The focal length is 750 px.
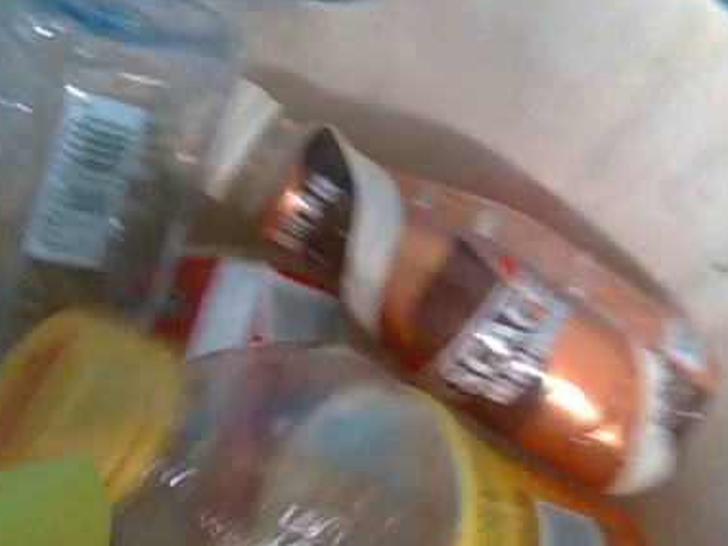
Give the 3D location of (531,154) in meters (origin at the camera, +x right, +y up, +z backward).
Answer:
(0.054, 0.038, -0.235)

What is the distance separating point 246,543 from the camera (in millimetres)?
155

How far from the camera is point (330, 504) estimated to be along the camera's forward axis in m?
0.158

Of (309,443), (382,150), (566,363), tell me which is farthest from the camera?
(382,150)

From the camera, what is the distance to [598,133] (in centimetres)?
21.9

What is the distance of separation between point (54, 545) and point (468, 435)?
10.9cm

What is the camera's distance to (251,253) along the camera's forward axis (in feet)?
0.704

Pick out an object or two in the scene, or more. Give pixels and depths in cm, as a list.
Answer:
- yellow-capped orange-label bottle [366,531]: 15.8 cm

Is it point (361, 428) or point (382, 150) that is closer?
point (361, 428)

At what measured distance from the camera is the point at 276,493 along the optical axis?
15.7 centimetres

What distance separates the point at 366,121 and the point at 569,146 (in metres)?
0.065

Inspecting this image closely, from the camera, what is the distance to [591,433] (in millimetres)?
199

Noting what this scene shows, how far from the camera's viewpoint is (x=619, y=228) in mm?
236

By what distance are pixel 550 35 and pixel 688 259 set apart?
8.3cm

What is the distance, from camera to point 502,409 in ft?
0.650

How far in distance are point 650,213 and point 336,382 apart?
0.385 ft

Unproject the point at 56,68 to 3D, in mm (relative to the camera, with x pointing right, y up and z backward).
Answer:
(-64, 43, -161)

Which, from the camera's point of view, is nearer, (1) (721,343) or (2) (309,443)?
(2) (309,443)
